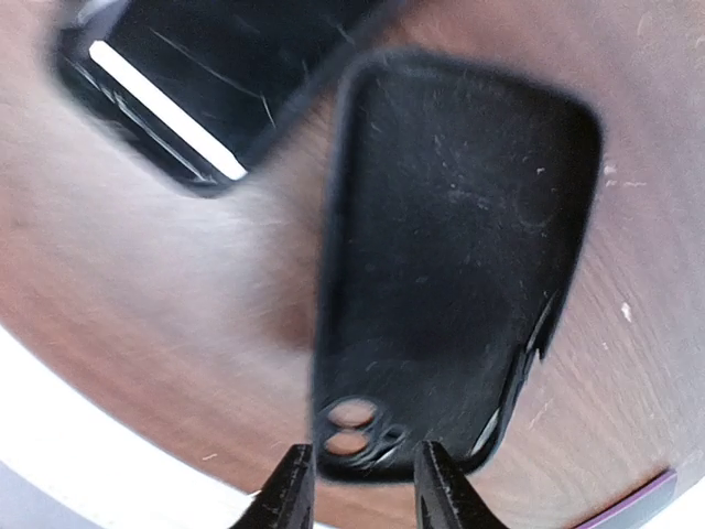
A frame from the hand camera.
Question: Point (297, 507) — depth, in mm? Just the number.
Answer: 72

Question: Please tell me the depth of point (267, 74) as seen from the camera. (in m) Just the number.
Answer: 0.084

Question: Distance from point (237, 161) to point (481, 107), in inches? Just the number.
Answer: 2.6

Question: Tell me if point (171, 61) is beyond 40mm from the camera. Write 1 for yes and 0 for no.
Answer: 1

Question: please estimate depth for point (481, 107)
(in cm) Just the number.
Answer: 9.1

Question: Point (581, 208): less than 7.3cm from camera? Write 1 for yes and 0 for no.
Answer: 0

